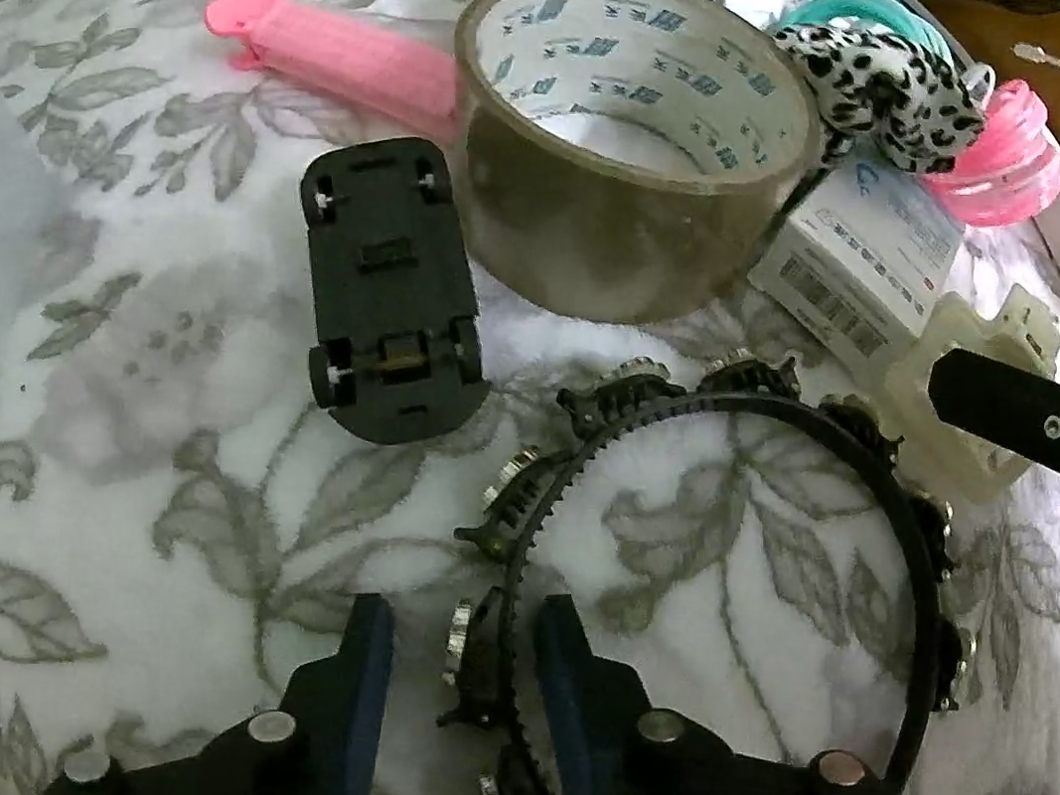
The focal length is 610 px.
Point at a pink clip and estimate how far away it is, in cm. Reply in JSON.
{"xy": [332, 48], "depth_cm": 14.9}
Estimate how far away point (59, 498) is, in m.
0.127
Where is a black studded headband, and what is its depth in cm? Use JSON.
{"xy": [719, 399], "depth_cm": 12.9}
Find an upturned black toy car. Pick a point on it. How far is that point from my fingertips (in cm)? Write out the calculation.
Where the fingertips would meet: at (455, 614), depth: about 13.1 cm
Upturned black toy car: at (391, 301), depth: about 11.9 cm
Ahead = object depth - fingertip depth = 11.9 - 13.1 = -1.2 cm
Right of the fingertips: about -1.3 cm
Down from the fingertips: about -6.6 cm
Straight-line distance = sqrt(ahead^2 + right^2 + down^2) = sqrt((-1.2)^2 + (-1.3)^2 + (-6.6)^2) = 6.8 cm
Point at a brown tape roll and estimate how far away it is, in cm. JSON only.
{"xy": [630, 142], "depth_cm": 16.1}
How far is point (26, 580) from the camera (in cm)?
12.1
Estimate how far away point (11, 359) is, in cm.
13.9
